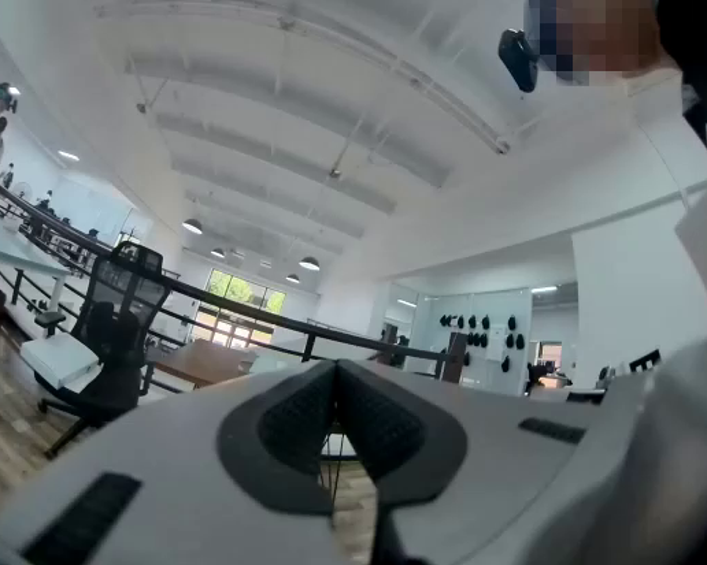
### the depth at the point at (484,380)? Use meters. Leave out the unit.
3.433

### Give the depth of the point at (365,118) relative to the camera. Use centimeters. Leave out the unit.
234.8

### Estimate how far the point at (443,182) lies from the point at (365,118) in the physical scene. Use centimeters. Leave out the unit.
167.0

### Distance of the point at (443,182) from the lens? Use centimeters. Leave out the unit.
312.6

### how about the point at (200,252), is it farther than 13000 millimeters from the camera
no

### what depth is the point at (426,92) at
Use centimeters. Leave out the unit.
157.8

